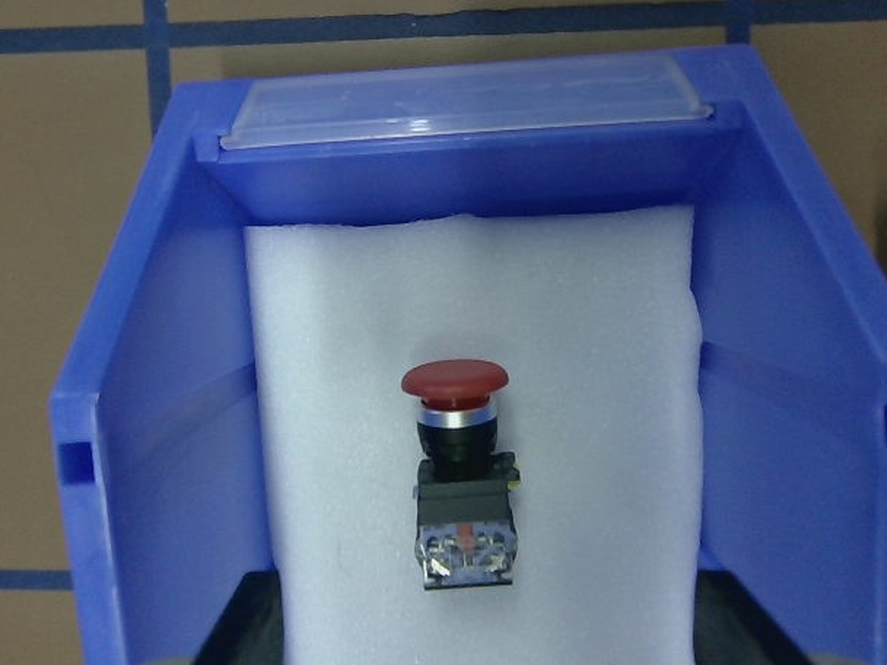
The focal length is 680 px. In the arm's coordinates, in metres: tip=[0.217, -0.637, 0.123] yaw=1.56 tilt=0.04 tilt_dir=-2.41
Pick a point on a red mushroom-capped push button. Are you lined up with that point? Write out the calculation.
Red mushroom-capped push button: pixel (460, 477)
Spot straight below the gripper: (484, 485)
Offset right in the image: about -0.008 m
Offset up in the image: about 0.003 m
Image right, in the arm's axes = (cos(yaw), sin(yaw)) = (cos(1.56), sin(1.56)) = (0.011, 1.000)
Image up, in the arm's axes = (-sin(yaw), cos(yaw)) = (-1.000, 0.011)
Move = offset right * image right + offset up * image up = -0.008 * (0.011, 1.000) + 0.003 * (-1.000, 0.011) = (-0.003, -0.008) m
New position = tip + move = (0.217, -0.637) + (-0.003, -0.008) = (0.214, -0.645) m
Length of the move = sqrt((-0.003)^2 + (-0.008)^2) = 0.009 m
Lined up (within 0.02 m)? 0.009 < 0.02, so yes
